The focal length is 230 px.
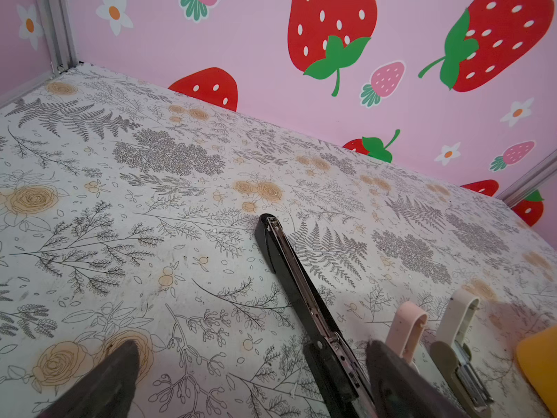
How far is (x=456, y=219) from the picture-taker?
549mm

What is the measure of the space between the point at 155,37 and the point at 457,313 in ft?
2.073

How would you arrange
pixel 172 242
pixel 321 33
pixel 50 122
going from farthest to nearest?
pixel 321 33 > pixel 50 122 > pixel 172 242

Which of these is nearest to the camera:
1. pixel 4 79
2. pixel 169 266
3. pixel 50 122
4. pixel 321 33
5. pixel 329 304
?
pixel 169 266

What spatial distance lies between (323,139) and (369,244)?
13.27 inches

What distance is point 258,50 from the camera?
49.2 cm

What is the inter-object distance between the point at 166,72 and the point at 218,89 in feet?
0.370

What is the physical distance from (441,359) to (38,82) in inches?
29.37

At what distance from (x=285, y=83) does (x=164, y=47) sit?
262 millimetres

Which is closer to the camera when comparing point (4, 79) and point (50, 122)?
point (50, 122)

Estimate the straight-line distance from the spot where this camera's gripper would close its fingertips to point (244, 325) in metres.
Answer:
0.130

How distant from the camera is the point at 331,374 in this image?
7.64 inches

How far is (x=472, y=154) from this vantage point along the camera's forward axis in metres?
0.698

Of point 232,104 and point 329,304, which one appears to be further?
point 232,104

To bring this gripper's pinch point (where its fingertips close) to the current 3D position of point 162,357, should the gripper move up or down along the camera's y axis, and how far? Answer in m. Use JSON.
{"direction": "down", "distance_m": 0.054}

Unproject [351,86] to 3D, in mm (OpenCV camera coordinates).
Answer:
(159, -256, 556)

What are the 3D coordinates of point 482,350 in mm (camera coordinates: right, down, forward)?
(250, 164, 310)

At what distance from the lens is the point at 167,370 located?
6.49 inches

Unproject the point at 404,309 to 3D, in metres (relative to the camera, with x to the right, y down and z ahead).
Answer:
(0.108, 0.082, 0.212)

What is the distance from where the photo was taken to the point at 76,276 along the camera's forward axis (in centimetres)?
18.2

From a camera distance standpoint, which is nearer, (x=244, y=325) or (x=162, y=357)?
(x=162, y=357)

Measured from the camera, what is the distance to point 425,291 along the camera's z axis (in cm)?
34.5

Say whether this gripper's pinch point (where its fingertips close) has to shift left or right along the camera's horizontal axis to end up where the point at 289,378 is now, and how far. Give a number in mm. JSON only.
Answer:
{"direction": "right", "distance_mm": 19}

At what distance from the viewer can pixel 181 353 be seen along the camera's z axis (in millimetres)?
176

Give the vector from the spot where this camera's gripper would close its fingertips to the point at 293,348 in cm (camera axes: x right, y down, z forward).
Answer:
(2.4, 6.7, 12.3)

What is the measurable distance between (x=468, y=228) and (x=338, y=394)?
0.507 meters

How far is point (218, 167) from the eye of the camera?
36.1 centimetres
